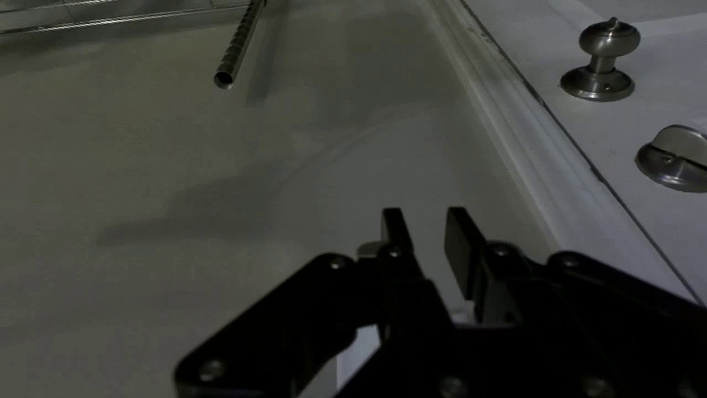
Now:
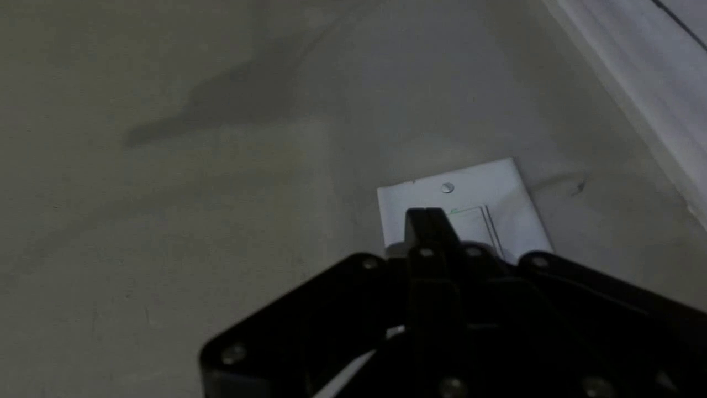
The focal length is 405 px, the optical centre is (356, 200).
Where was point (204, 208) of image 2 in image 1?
[163, 323]
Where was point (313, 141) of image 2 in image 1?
[283, 267]
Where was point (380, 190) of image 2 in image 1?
hidden
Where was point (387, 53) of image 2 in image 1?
[363, 189]
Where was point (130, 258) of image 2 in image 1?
[74, 371]
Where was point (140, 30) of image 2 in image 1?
[139, 130]
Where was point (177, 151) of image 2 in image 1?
[148, 258]
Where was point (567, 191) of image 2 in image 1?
hidden
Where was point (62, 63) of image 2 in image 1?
[56, 150]
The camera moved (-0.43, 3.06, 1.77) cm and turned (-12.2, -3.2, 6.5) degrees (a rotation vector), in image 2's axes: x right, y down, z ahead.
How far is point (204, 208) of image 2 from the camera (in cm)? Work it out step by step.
Match in image 1: (163, 323)
Lens distortion: small
Corrected for the turn = (163, 323) rotated by (12.2, 3.2, -6.5) degrees = (207, 250)
Parallax in y = 250 - 208 = 42 px
Pixels from centre = 250 - 200 = 50 px
Depth = (focal length * move down - pixels from centre * move ahead) / parallax = (405 * 3.06 - 50 * 1.77) / 42 = (1239.3 - 88.5) / 42 = 1150.8 / 42 = 27.4 cm
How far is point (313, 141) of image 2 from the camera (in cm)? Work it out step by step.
Match in image 1: (283, 267)
Lens distortion: small
Corrected for the turn = (283, 267) rotated by (12.2, 3.2, -6.5) degrees = (310, 186)
Parallax in y = 186 - 141 = 45 px
Pixels from centre = 186 - 200 = -14 px
Depth = (focal length * move down - pixels from centre * move ahead) / parallax = (405 * 3.06 - (-14) * 1.77) / 45 = (1239.3 - (-24.78)) / 45 = 1264.08 / 45 = 28.1 cm
